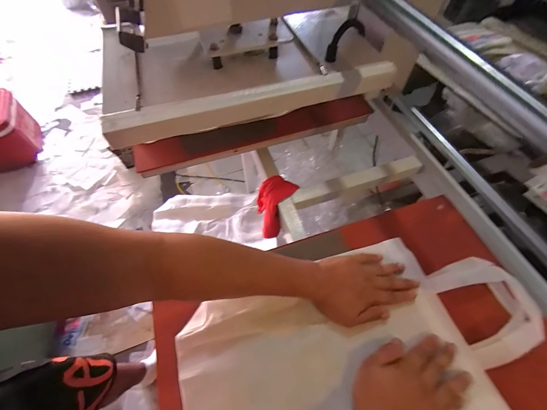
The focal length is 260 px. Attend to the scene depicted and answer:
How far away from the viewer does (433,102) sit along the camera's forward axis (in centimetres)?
197.0

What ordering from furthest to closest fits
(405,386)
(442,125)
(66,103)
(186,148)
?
1. (66,103)
2. (442,125)
3. (186,148)
4. (405,386)

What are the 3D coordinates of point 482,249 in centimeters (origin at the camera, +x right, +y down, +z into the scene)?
(37.4, 8.0, 46.0)

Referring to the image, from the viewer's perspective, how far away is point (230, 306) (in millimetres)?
399

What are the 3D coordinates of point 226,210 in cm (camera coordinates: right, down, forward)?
(-17.5, 1.9, 94.6)

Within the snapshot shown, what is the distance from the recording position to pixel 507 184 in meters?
0.996

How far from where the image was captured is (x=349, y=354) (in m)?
0.377

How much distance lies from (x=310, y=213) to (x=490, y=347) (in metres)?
0.605

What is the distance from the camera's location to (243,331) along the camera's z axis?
0.387m

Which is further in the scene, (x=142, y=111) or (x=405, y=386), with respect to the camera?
(x=142, y=111)

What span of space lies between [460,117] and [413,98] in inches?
32.02

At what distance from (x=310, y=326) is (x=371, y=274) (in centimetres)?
13.1

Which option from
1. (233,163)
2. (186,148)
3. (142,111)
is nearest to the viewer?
(142,111)

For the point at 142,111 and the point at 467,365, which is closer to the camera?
the point at 467,365

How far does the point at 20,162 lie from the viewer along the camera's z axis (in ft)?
5.359

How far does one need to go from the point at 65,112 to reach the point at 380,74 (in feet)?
7.845

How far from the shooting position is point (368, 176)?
26.63 inches

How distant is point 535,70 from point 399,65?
40.9 centimetres

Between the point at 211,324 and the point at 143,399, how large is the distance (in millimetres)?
1062

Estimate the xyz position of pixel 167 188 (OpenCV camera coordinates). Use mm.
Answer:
(-689, -104, 1659)

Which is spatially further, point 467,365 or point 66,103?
point 66,103

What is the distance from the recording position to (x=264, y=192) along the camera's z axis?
666 millimetres

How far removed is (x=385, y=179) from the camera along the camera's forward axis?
2.252ft
